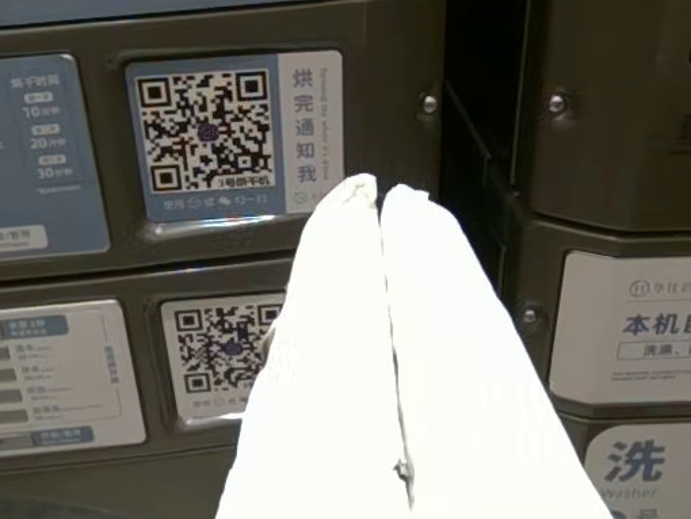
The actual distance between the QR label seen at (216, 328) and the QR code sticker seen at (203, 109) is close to 5.1 inches.
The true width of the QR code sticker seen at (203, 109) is 2.4 inches.
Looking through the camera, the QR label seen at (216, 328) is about 19.5 inches away.
